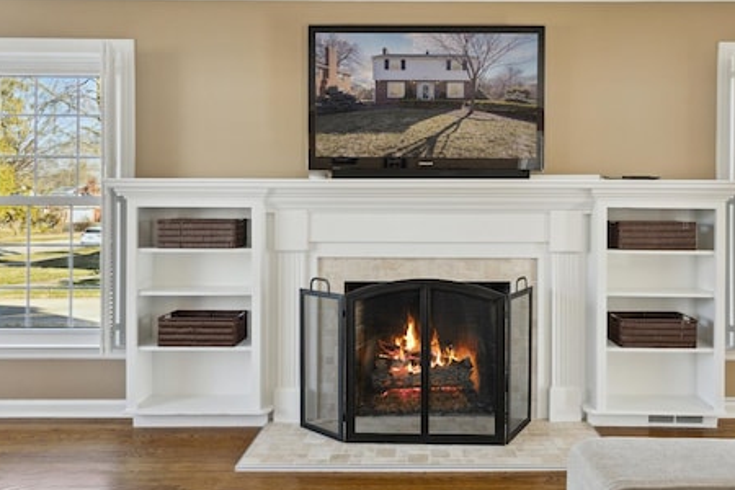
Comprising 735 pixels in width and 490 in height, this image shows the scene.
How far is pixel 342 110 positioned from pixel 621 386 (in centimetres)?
217

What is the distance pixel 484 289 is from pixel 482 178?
0.66 metres

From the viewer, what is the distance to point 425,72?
3624mm

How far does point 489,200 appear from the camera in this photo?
3.49 meters

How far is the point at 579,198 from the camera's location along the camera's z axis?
11.3 ft

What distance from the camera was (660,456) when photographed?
1.32m

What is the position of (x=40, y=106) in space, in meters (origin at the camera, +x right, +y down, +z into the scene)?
(-1.84, -0.78, 3.98)

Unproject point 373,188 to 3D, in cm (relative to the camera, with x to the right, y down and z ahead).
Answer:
(3, -29, 348)

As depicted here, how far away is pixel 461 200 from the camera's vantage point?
350 cm

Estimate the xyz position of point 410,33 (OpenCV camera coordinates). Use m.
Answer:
(0.24, -1.15, 3.62)

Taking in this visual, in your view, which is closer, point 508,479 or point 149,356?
point 508,479

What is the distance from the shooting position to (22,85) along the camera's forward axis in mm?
3981

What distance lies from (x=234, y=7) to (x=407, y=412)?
237 centimetres

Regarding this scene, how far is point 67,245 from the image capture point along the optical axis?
4.01 meters

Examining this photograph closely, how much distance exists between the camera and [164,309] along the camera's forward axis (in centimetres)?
386

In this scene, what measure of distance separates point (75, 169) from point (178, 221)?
2.81ft

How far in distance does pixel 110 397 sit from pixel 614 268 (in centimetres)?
289

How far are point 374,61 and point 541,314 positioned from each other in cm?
163

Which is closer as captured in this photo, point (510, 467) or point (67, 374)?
point (510, 467)

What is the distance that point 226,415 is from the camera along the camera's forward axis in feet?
12.1

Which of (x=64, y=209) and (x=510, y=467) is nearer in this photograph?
(x=510, y=467)
